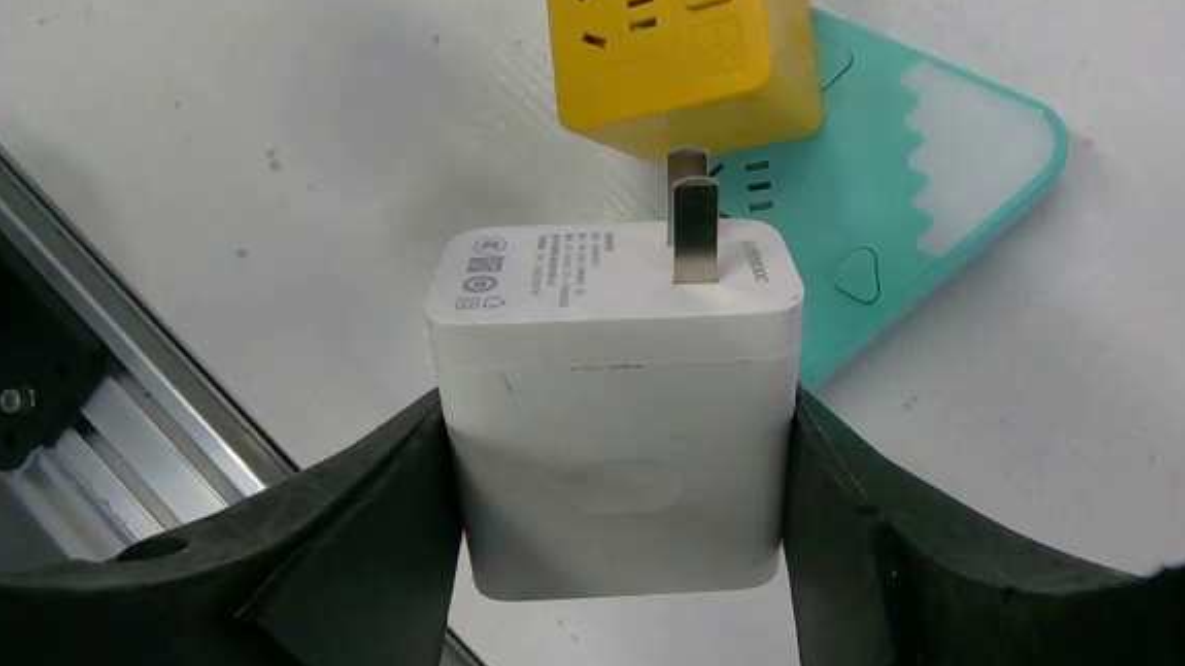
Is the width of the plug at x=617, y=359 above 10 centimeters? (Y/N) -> N
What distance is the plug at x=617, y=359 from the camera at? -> 11.4 centimeters
